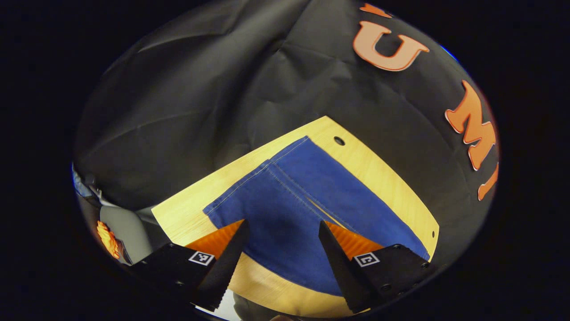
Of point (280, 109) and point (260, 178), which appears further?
point (280, 109)

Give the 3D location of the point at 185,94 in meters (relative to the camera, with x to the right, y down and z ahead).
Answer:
(-0.329, -0.261, 0.332)

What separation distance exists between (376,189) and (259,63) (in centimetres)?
66.7

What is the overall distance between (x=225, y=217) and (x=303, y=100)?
1.873 ft

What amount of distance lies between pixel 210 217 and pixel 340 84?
0.580 m

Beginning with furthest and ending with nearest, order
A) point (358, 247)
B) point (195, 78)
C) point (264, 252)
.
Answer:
1. point (195, 78)
2. point (264, 252)
3. point (358, 247)

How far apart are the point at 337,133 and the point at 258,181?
34.5cm

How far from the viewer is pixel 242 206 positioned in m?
0.192

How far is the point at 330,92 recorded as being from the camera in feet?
1.535

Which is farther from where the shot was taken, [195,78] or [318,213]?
[195,78]

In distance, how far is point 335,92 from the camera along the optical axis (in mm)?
458

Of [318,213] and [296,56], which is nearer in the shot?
[318,213]

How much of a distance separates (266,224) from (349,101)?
524 millimetres

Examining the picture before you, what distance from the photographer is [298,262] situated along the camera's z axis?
0.159m

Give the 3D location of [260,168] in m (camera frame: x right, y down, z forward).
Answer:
(-0.042, 0.008, 0.246)

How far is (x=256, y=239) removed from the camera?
168 mm

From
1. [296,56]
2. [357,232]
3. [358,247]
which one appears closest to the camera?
[358,247]

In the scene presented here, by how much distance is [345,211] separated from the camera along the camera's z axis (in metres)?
0.248

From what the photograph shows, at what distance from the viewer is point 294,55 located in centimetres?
42.6

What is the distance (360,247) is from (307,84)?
1.992 feet

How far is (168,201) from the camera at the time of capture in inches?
5.85

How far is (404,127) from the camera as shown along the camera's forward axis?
0.365 meters

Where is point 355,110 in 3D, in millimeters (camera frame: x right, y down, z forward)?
(267, -231, 461)
